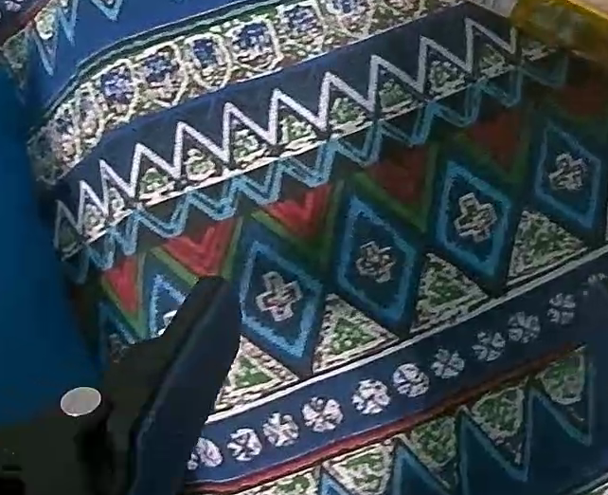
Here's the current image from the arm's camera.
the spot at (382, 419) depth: 18.7cm
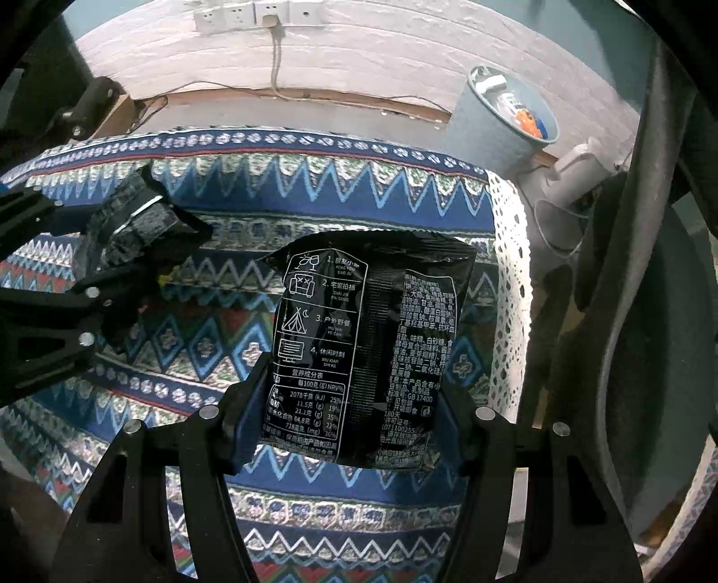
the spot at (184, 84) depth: 58.6cm
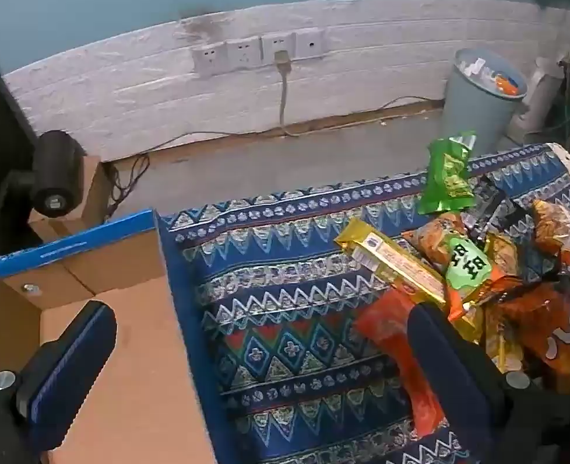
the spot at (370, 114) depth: 107.7cm
